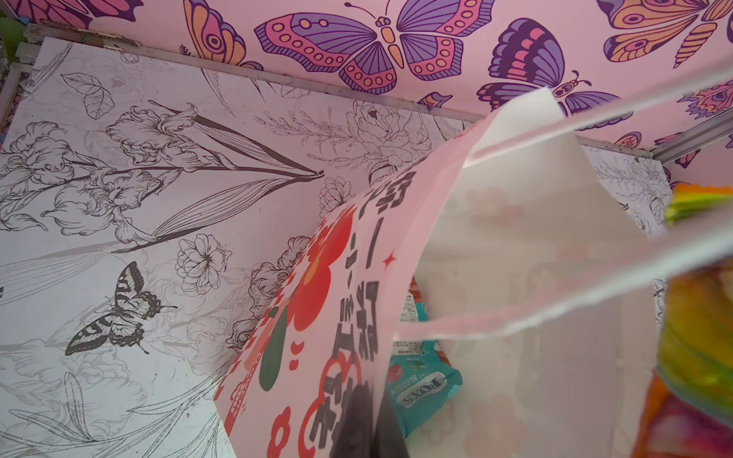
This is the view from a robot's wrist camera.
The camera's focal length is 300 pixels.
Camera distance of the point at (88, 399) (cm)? I'd say 27.1 centimetres.
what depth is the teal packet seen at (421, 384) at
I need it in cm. Roughly 23.3 centimetres.
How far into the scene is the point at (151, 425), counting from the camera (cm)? Close to 27.8 centimetres.
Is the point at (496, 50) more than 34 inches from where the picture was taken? No
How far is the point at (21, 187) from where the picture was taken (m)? That's 0.309 metres.
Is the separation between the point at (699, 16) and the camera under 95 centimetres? Yes
